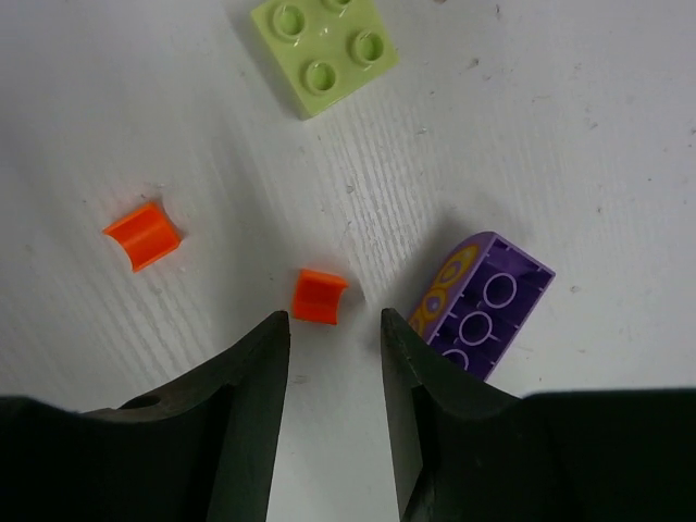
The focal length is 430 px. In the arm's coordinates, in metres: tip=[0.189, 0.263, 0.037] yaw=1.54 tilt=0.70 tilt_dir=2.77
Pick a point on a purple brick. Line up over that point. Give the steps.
Purple brick: at (489, 285)
Where the gripper would land: (329, 311)
Gap right in the image ≈ 0.055 m
Gap up in the image ≈ 0.010 m
Image right, in the arm's axes = (cos(yaw), sin(yaw)) = (cos(1.54), sin(1.54)) = (0.031, 1.000)
Image up, in the arm's axes = (-sin(yaw), cos(yaw)) = (-1.000, 0.031)
Move = gap right × image right + gap up × image up = 0.055 × (0.031, 1.000) + 0.010 × (-1.000, 0.031) = (-0.008, 0.055) m
Target = tip + move = (0.189, 0.263) + (-0.008, 0.055) = (0.181, 0.318) m
Distance to move = √((-0.008)² + 0.055²) = 0.056 m
Lined up before the move (within 0.02 m)? 0.056 ≥ 0.02, so no
